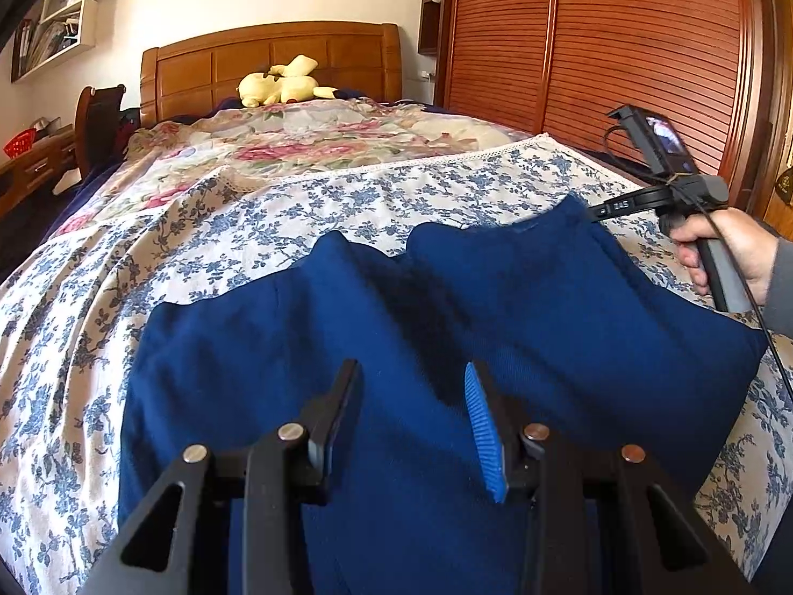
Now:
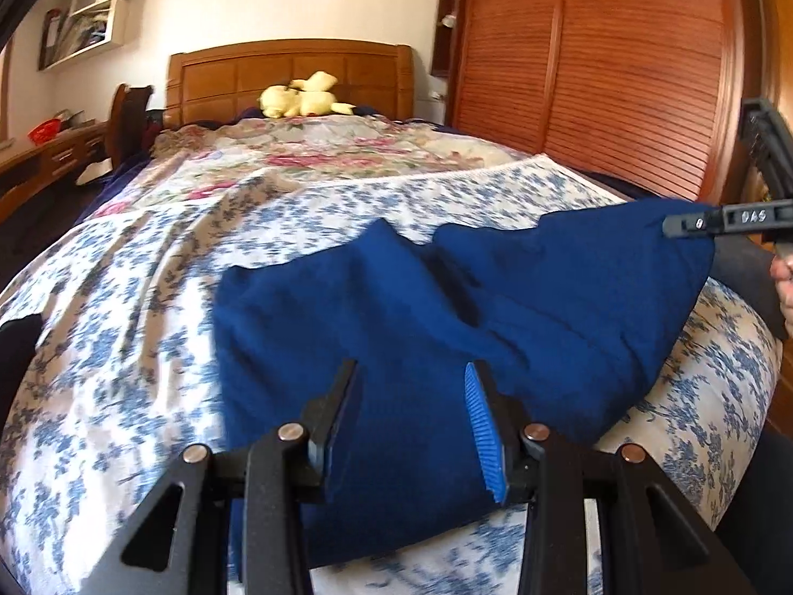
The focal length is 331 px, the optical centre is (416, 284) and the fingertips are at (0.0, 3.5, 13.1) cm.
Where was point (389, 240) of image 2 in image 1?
[342, 260]
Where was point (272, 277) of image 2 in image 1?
[204, 318]
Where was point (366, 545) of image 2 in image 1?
out of view
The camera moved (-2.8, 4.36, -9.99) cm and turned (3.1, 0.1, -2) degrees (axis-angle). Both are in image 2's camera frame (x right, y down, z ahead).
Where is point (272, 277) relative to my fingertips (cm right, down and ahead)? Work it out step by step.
Match in image 1: (204, 318)
Lens distortion: too large to triangulate
Estimated depth ≈ 30.8 cm
Right of the camera ≈ -14.4 cm
Down from the camera ≈ -0.6 cm
Offset = (right, down, depth) - fingertips = (-14.4, -0.6, 30.8) - (0.0, 3.5, 13.1) = (-14.4, -4.1, 17.7) cm
Between the fingers? no
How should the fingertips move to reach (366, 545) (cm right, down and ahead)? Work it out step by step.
Match in image 1: out of view, so can't triangulate
Estimated depth ≈ 12.1 cm
Right of the camera ≈ -2.4 cm
Down from the camera ≈ 12.6 cm
Offset = (right, down, depth) - fingertips = (-2.4, 12.6, 12.1) - (0.0, 3.5, 13.1) = (-2.4, 9.1, -1.0) cm
Between the fingers? no
